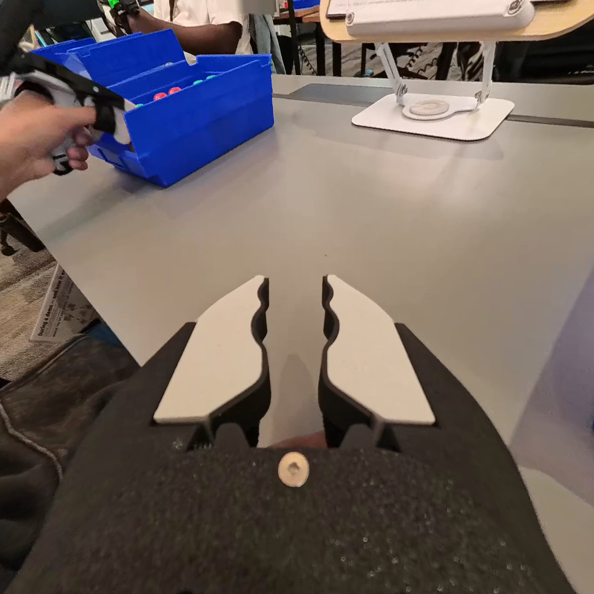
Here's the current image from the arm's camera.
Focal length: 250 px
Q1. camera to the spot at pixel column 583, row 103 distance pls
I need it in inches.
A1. 15.1 inches

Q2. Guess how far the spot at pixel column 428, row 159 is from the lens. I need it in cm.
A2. 34.4 centimetres

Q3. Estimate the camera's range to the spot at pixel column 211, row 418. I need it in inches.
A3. 2.4 inches

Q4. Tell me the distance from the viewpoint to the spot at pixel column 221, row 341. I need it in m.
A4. 0.085 metres

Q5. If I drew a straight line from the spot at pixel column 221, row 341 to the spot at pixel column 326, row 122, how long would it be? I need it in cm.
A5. 53.3 centimetres

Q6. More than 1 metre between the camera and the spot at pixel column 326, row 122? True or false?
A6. False

